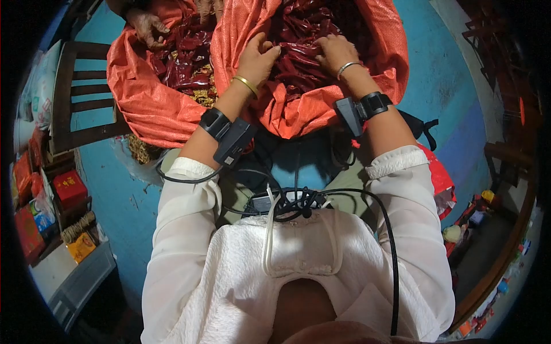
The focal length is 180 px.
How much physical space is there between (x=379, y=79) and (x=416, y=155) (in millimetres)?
160

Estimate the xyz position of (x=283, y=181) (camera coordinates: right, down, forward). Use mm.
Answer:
(18, 59, 746)

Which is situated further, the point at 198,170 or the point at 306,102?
the point at 306,102

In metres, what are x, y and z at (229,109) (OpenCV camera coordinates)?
(-0.075, -0.086, 0.245)

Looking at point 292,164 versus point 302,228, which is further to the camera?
point 292,164

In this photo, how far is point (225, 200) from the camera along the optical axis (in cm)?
32.3

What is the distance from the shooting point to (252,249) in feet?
0.670

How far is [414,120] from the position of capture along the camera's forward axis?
2.268ft

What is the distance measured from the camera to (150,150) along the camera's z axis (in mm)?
570

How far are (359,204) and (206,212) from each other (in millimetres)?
293

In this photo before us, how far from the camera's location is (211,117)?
239 mm

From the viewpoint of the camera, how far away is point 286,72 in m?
0.357

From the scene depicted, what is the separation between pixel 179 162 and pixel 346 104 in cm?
27.9

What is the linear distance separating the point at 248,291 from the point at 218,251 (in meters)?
0.074

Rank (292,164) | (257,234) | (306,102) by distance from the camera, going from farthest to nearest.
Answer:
1. (292,164)
2. (306,102)
3. (257,234)

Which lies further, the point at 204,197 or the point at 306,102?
the point at 306,102

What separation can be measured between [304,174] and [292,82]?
0.450m

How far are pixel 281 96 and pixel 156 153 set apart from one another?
565 mm

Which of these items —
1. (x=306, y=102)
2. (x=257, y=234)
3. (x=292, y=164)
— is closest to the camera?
(x=257, y=234)

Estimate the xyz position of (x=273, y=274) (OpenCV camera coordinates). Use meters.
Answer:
(-0.007, 0.118, 0.168)

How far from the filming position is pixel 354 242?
21.0 centimetres

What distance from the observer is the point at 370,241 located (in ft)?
0.620

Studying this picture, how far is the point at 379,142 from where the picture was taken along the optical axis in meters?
0.243
